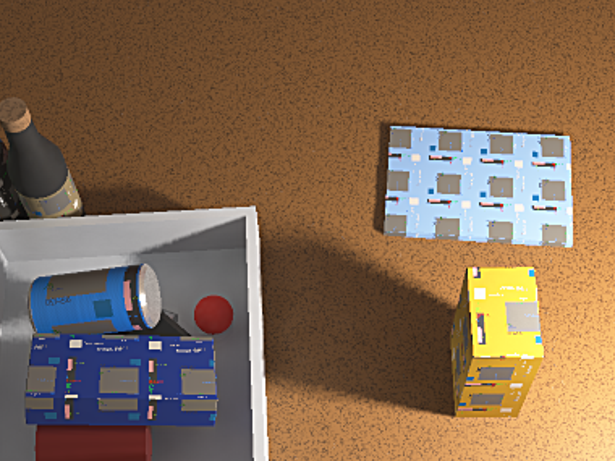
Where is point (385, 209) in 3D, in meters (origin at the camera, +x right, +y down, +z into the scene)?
(0.090, -0.024, 1.241)

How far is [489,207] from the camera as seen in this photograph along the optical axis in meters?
1.24

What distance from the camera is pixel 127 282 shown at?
1.07 metres

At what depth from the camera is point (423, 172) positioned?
4.153 ft

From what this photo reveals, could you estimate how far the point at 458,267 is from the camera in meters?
1.21

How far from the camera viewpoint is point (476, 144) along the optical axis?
1283 millimetres

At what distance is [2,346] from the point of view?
46.21 inches

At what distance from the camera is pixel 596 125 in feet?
4.29

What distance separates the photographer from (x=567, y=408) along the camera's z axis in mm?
1128

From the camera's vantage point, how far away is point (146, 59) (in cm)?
137.2

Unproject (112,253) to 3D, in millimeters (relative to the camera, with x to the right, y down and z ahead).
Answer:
(-222, 26, 1222)
